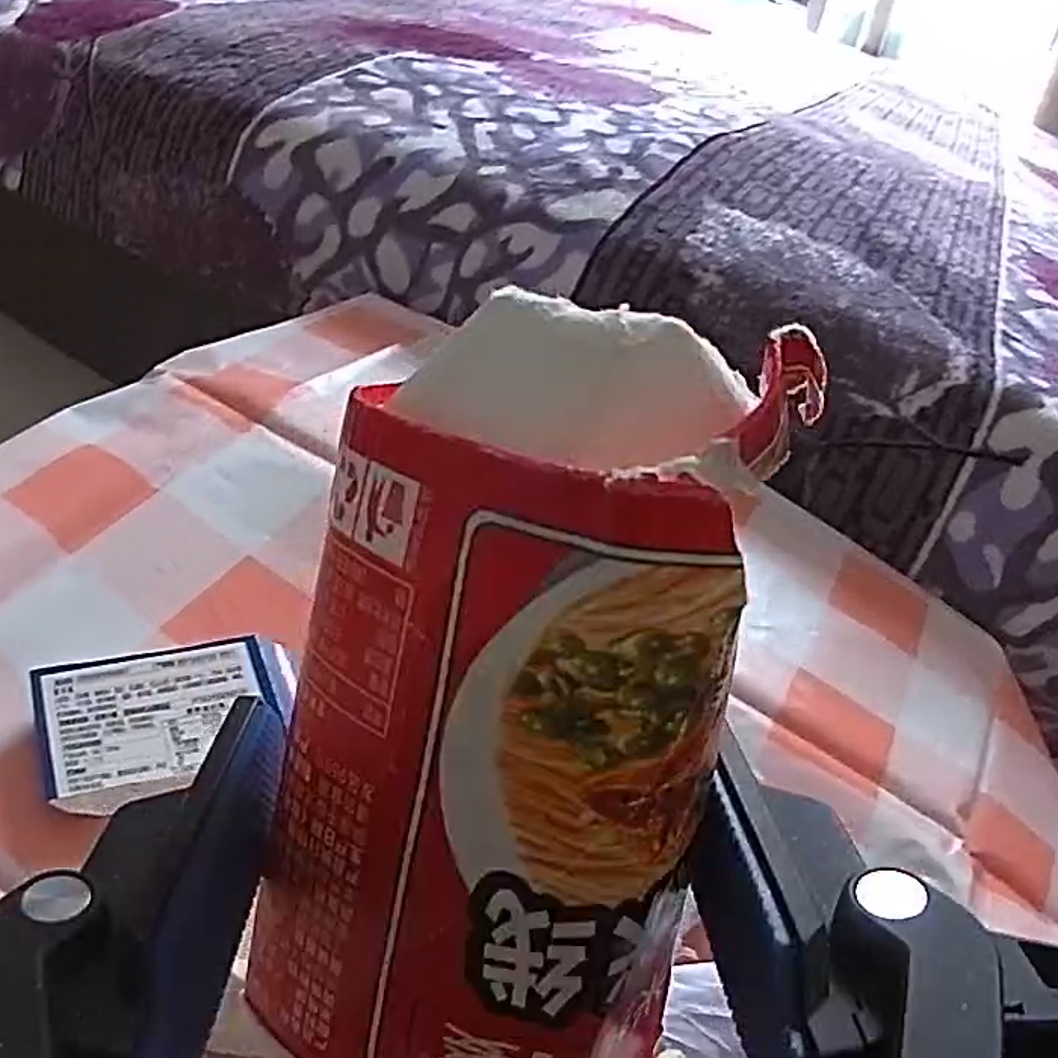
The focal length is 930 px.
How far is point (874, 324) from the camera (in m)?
0.523
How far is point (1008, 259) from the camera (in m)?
0.702
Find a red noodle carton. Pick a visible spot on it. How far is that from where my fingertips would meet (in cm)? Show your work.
Where the fingertips would meet: pixel (472, 733), depth ≈ 13.1 cm
Red noodle carton: pixel (522, 632), depth ≈ 8.4 cm
Ahead = object depth - fingertip depth = 8.4 - 13.1 = -4.7 cm
Right of the fingertips ≈ 0.5 cm
Down from the fingertips ≈ -2.2 cm
Straight-line distance = √(ahead² + right² + down²) = √((-4.7)² + 0.5² + (-2.2)²) = 5.2 cm
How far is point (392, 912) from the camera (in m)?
0.088
